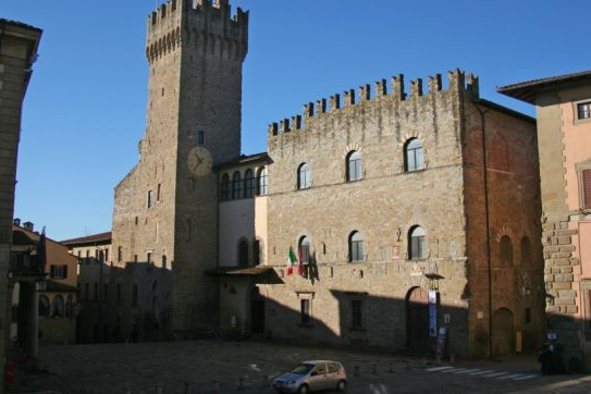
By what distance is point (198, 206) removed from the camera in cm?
4255

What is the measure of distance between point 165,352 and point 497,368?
54.3 ft

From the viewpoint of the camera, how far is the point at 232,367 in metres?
27.2

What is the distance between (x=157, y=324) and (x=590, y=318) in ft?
90.1

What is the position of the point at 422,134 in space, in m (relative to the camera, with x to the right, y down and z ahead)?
(5.98, -2.93, 30.69)

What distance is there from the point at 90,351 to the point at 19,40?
67.9 feet

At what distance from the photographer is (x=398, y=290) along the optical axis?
3099cm

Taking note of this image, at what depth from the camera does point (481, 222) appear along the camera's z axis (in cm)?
2923

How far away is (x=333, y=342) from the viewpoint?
34.3 meters

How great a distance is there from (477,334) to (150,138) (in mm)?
26293

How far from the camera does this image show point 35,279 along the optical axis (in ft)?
85.1

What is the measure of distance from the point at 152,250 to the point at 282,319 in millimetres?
11080

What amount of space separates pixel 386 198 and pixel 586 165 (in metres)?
10.7

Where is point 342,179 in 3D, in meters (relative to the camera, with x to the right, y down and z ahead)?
(2.47, -0.95, 34.75)

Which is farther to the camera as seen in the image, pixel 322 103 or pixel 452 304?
pixel 322 103

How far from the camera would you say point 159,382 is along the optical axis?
23.3 meters

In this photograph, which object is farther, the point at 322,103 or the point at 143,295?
the point at 143,295

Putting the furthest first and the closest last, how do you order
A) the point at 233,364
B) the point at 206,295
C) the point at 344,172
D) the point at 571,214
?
the point at 206,295
the point at 344,172
the point at 233,364
the point at 571,214

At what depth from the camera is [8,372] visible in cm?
1992

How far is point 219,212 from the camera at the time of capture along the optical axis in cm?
4325

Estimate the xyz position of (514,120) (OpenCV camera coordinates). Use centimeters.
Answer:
(1083, -379, 3204)

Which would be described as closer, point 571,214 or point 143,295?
point 571,214

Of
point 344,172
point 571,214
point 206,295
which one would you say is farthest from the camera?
point 206,295
